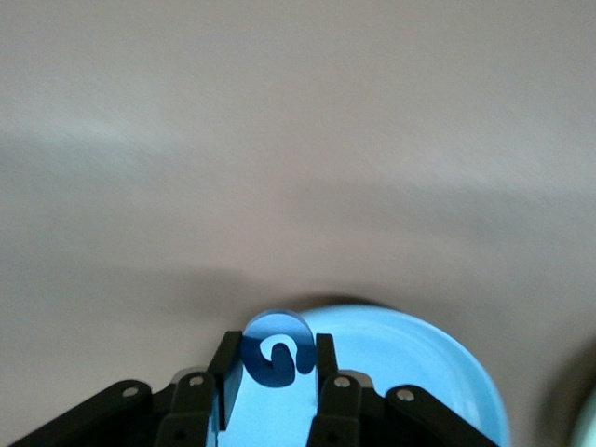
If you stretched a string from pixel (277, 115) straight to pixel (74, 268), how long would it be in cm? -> I'd say 17 cm.
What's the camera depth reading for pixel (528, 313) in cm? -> 23 cm.
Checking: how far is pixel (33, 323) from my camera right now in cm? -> 24 cm, roughly.
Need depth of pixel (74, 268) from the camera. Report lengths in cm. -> Close to 23 cm.
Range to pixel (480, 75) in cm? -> About 21 cm.
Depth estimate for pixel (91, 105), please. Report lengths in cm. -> It's roughly 21 cm from the lens.
